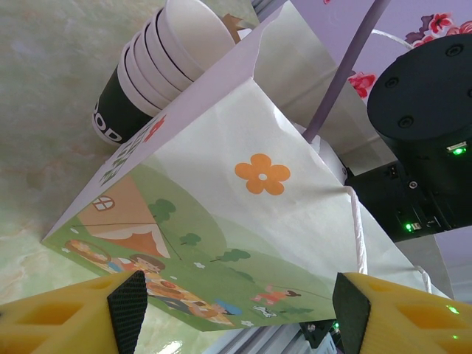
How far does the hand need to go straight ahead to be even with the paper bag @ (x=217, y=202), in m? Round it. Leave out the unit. 0.06
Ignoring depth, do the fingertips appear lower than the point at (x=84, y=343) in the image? no
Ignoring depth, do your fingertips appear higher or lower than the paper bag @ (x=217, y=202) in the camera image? lower
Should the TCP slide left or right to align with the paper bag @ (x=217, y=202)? left
